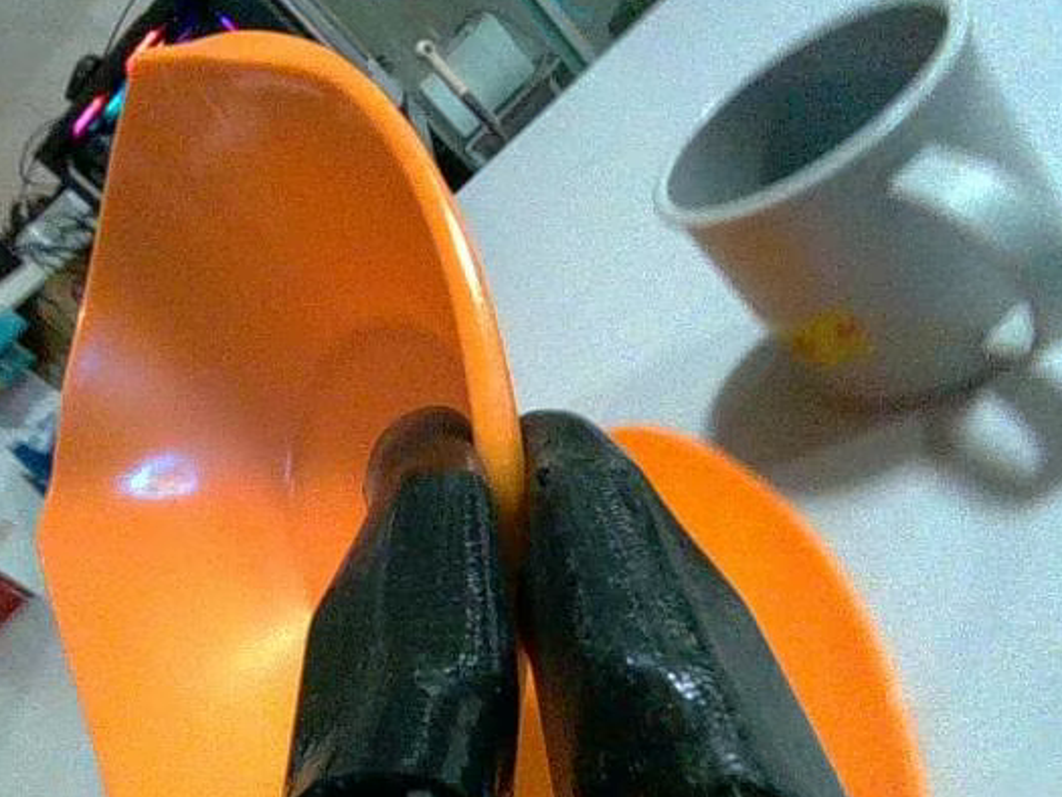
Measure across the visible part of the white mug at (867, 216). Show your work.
True size: about 10.0 cm
Edge pixels: (782, 53), (958, 390)
Size in pixels = sqrt((958 - 782)^2 + (390 - 53)^2) = 380 px
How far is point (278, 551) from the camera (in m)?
0.201
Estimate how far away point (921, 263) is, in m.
0.185
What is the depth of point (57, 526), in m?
0.208
